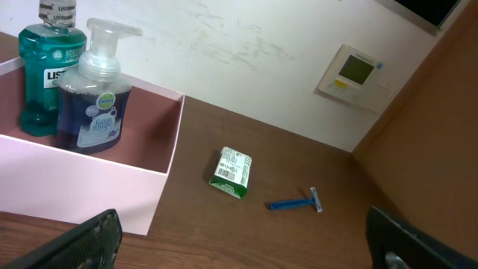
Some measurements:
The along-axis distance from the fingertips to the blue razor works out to 10 inches.
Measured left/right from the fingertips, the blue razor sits 4 inches right.
